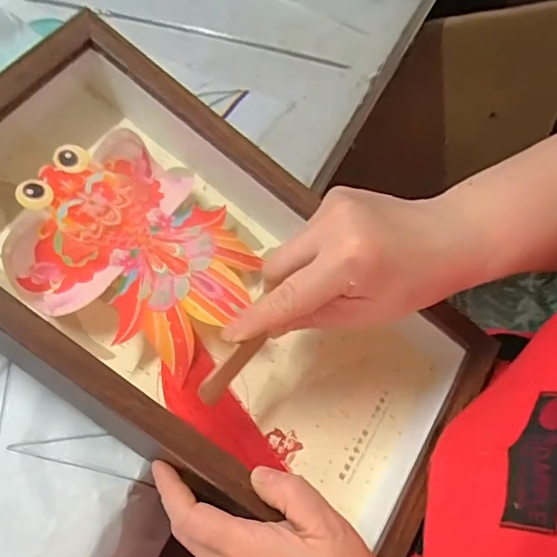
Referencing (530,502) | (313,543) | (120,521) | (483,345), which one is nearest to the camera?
(530,502)

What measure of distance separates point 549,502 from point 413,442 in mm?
153

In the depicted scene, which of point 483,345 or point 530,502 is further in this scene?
point 483,345

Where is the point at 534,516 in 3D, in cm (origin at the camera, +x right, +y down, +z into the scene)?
(10.3, 9.8, 20.9)

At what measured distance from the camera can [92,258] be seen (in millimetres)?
306

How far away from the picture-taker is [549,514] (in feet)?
0.674

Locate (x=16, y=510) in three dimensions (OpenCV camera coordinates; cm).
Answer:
(-14.7, 13.0, 25.8)

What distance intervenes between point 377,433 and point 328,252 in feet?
0.491

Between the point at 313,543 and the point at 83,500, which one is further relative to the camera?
the point at 83,500

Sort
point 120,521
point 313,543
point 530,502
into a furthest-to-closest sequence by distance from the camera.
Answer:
point 120,521 → point 313,543 → point 530,502

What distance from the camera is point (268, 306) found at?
0.275 metres

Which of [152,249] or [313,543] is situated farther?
[152,249]

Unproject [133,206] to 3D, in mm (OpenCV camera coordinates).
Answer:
(-91, -40, 333)

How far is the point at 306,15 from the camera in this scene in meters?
0.569

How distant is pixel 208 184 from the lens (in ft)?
1.274

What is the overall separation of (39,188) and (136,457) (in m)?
0.168

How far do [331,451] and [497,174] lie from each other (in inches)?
7.28

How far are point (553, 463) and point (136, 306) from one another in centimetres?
22.0

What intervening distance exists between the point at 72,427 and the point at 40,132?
0.192 metres

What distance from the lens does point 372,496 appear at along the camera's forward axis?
0.327 m

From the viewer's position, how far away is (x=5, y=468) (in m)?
0.272

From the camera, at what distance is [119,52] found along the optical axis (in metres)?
0.360

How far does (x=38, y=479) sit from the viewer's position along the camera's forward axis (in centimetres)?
27.0
